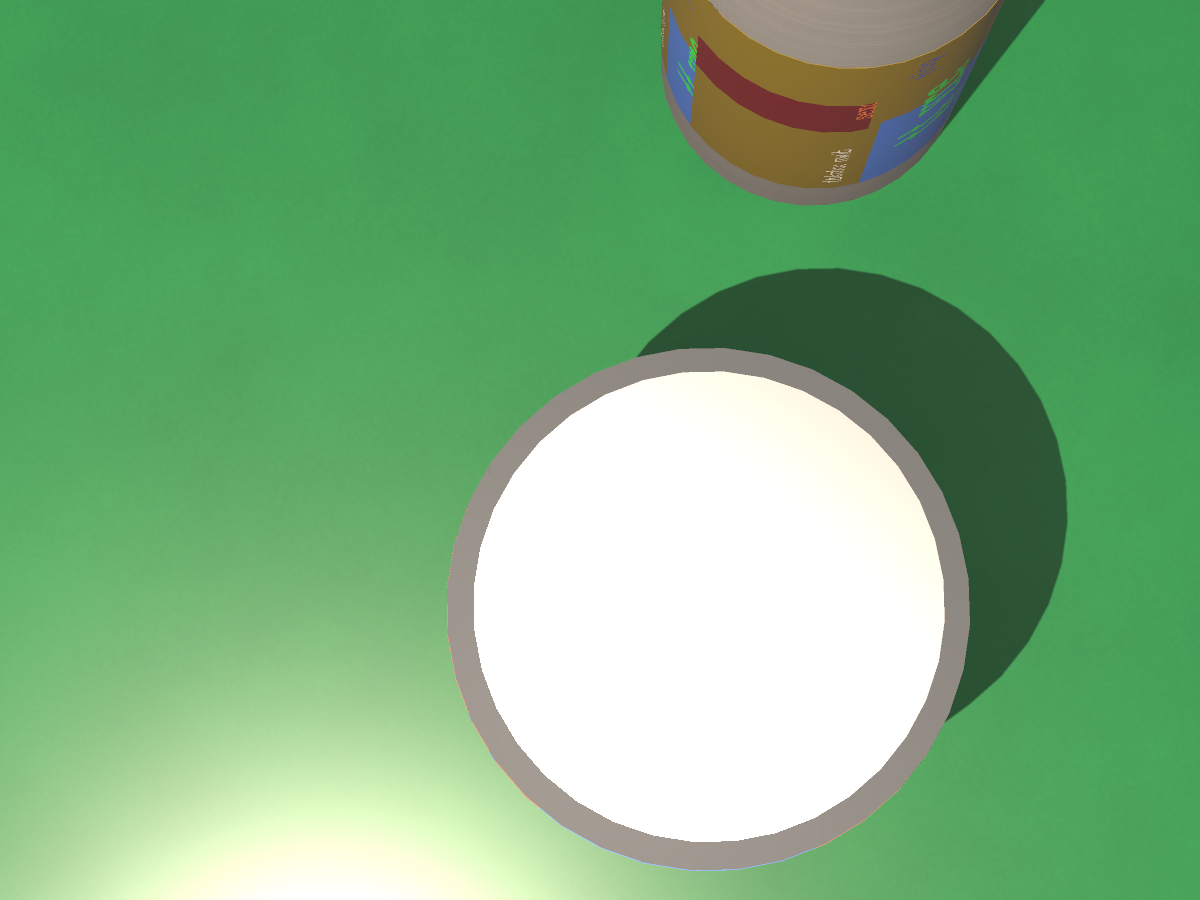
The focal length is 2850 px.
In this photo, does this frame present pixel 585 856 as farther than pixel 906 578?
Yes

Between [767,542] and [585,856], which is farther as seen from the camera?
[585,856]

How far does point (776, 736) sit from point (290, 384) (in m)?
0.152

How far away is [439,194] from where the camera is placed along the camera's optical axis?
51.9 cm

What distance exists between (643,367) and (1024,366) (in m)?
0.129

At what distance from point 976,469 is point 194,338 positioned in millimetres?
143

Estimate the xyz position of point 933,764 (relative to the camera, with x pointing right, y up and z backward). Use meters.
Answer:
(0.059, -0.056, -0.505)

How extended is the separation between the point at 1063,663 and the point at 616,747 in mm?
137

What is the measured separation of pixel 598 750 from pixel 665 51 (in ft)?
0.488

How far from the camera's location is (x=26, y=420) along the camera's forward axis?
1.688 ft

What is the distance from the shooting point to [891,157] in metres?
0.491

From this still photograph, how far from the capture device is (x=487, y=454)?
20.19 inches

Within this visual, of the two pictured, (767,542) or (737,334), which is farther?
(737,334)

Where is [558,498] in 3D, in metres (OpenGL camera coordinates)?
(-0.006, -0.007, -0.401)

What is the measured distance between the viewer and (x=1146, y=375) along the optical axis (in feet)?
1.685

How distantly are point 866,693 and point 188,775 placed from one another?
157 mm

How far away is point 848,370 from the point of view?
514mm

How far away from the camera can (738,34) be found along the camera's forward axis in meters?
0.425

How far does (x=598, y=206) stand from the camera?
51.8 cm

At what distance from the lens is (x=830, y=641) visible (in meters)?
0.398

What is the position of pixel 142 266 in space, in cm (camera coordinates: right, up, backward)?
(-8.3, 3.3, -51.8)
